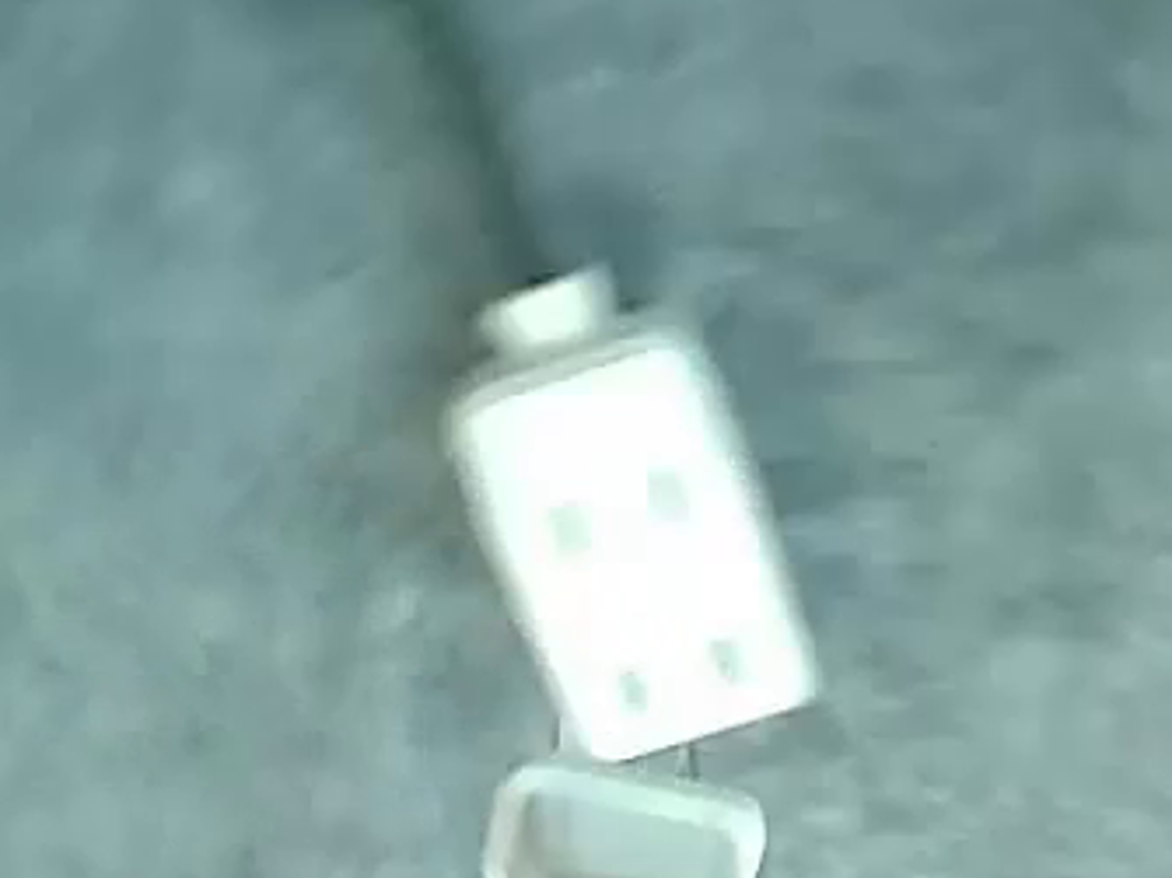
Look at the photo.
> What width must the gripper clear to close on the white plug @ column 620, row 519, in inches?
Close to 1.2 in.
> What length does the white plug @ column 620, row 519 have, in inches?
I'd say 2.2 in.
